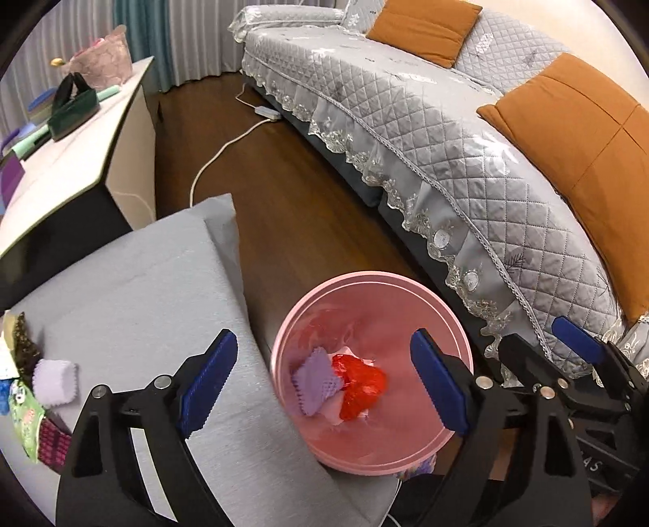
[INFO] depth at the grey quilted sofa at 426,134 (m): 0.40
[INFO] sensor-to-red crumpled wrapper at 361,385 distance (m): 0.43
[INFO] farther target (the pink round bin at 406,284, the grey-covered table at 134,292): pink round bin
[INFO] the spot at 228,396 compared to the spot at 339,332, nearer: spot at 228,396
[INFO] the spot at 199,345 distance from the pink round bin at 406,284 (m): 0.25
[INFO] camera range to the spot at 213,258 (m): 0.26
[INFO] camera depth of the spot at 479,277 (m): 0.41
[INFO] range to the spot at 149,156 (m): 0.49
